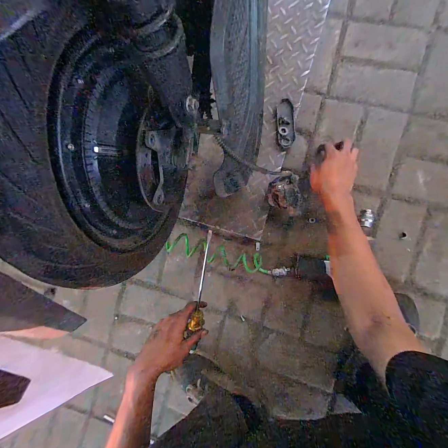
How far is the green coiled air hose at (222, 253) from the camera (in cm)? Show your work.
Edges: (166, 242), (270, 270)
Actual span ≈ 29.8 cm
Span in the image = √((270 − 166)² + (270 − 242)²) = 108 px
Focal length ≈ 220 px
Depth = focal length × actual span / span in the image = 220 × 29.8 / 108 = 60.7 cm
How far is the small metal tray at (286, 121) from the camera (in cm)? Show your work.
Edges: (283, 98), (286, 150)
Actual span ≈ 14.1 cm
Span in the image = √((286 − 283)² + (150 − 98)²) = 52 px
Depth = focal length × actual span / span in the image = 220 × 14.1 / 52 = 59.7 cm
